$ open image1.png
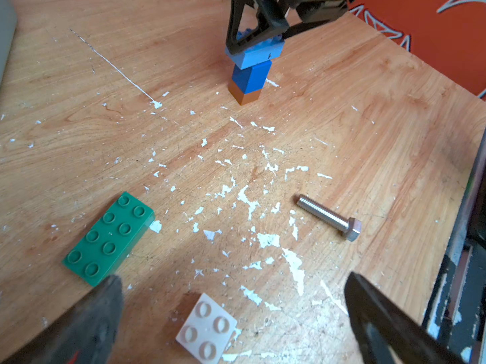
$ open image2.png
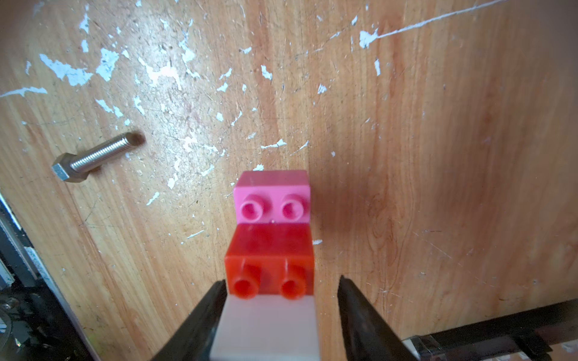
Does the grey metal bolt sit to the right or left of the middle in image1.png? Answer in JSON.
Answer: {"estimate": "right"}
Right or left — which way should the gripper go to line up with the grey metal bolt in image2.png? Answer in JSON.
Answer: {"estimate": "left"}
